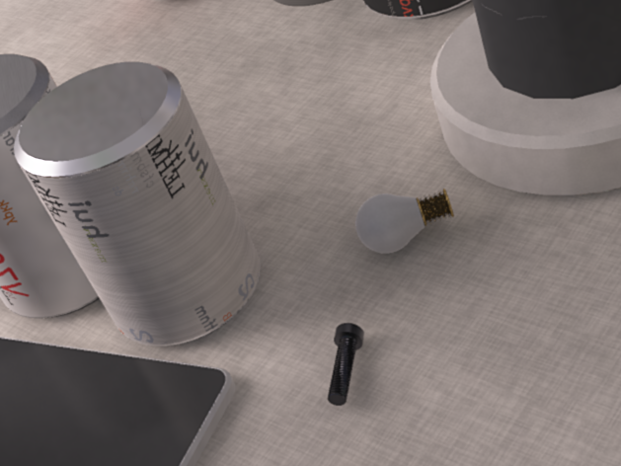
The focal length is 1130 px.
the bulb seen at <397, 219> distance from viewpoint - 498mm
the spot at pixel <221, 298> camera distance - 501mm
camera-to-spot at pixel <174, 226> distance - 470mm
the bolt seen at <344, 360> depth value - 462mm
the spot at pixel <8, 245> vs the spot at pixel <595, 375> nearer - The spot at pixel <595, 375>
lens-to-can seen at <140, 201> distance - 456mm
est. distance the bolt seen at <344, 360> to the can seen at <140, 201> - 105mm
